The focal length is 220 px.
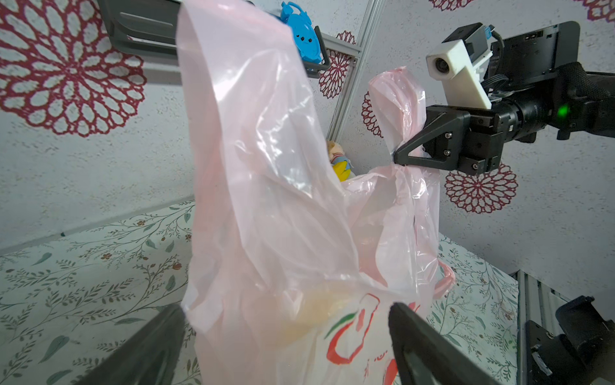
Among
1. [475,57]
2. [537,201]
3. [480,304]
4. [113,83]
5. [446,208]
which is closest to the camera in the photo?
[475,57]

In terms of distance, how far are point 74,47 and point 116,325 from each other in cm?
39.7

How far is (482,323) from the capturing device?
19.72 inches

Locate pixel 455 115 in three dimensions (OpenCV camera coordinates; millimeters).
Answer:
(169, -83, 263)

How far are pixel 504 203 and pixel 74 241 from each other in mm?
1071

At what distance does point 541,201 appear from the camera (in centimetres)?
64.1

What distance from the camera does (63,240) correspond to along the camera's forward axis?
0.38 meters

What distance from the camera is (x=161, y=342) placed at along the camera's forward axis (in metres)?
0.07

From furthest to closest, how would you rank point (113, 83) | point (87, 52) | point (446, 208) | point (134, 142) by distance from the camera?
1. point (446, 208)
2. point (134, 142)
3. point (113, 83)
4. point (87, 52)

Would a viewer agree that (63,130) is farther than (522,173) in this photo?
No

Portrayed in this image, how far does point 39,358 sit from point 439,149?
22.13 inches

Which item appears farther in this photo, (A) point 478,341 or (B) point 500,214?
(B) point 500,214

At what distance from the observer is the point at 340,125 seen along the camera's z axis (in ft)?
3.13

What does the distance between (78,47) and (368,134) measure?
0.85m

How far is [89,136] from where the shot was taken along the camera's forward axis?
0.36m

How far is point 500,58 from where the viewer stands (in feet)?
0.84

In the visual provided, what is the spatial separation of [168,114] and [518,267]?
1.04m

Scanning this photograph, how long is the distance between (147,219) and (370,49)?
0.88 m

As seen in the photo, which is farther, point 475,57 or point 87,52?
point 87,52

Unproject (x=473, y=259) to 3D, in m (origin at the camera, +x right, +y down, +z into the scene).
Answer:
(0.480, 0.183, 0.673)

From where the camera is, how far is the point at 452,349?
2.74 inches

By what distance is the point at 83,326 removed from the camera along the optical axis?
0.29 meters

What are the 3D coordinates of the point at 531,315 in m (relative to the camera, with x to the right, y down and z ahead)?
(0.540, 0.277, 0.572)
